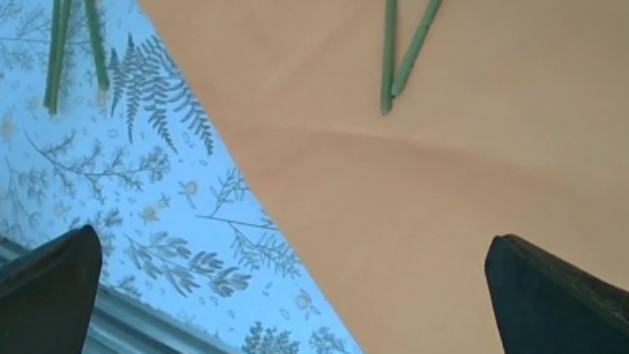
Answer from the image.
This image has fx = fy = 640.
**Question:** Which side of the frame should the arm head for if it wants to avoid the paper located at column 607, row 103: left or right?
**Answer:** left

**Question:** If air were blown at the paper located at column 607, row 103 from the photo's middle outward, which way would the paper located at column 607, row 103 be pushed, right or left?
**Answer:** right

